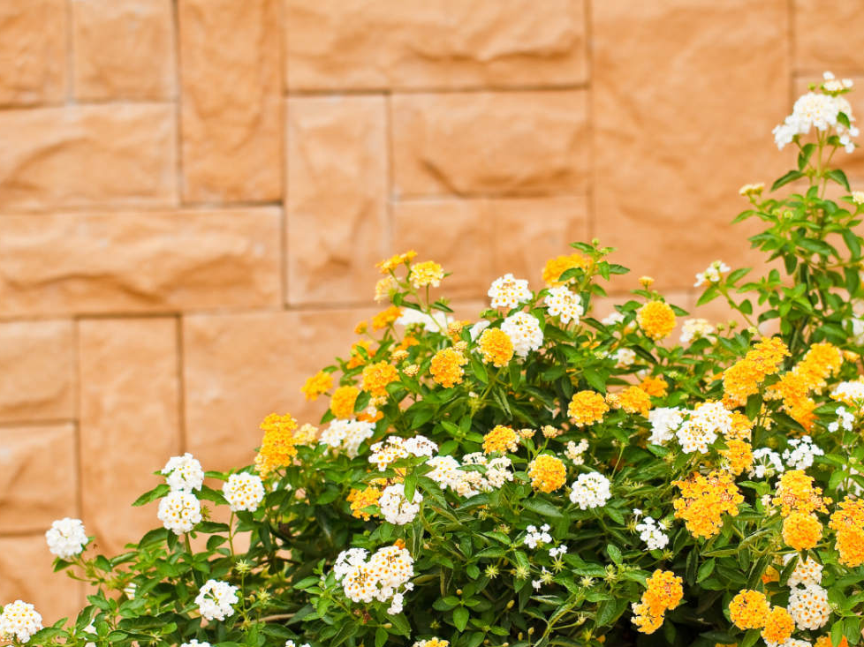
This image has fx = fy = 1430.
To fit around the white flower cluster located at 819,116, the fingers should spread 55mm.
In reality, the yellow flower cluster located at 708,502 is 44mm wide.
Looking at the white flower cluster located at 819,116 and the yellow flower cluster located at 708,502, the one further back is the white flower cluster.
The white flower cluster located at 819,116 and the yellow flower cluster located at 708,502 are 353mm apart.
